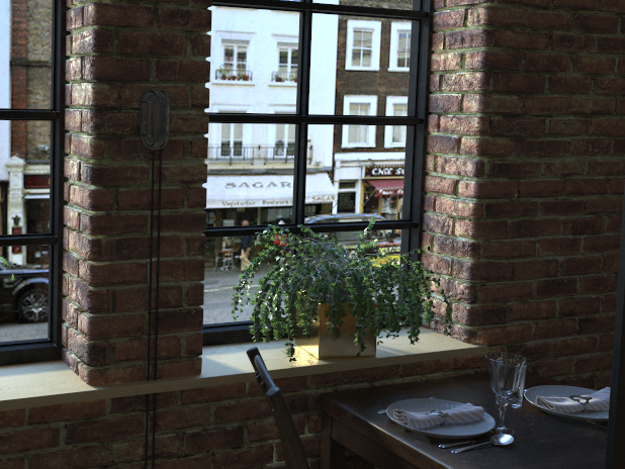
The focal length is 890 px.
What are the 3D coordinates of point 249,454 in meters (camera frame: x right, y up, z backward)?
(-0.17, -0.60, -2.49)

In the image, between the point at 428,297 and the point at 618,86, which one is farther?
the point at 618,86

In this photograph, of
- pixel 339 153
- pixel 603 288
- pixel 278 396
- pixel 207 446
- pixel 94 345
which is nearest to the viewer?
pixel 278 396

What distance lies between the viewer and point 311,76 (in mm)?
2762

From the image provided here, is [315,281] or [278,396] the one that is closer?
[278,396]

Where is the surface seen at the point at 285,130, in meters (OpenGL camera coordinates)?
(-0.08, 0.32, -2.74)

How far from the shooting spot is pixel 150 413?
7.62 feet

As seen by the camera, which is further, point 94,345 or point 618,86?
point 618,86

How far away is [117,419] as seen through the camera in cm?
227

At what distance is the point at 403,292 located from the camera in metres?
2.62

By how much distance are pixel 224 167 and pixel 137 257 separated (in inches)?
20.6

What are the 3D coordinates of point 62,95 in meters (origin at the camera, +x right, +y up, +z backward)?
(-0.67, 0.37, -2.31)

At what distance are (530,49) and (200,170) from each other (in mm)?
1156

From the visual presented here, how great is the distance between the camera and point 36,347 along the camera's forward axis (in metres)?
2.39

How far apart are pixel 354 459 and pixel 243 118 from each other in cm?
105

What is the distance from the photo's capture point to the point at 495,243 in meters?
2.85

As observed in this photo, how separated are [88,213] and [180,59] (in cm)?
46

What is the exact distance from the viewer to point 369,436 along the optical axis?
2.38 m

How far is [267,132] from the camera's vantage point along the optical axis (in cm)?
271

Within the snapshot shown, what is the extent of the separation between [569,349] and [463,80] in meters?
0.96

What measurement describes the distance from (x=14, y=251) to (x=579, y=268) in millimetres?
1807

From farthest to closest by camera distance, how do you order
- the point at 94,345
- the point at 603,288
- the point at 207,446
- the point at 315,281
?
the point at 603,288, the point at 315,281, the point at 207,446, the point at 94,345

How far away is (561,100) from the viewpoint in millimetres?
2911
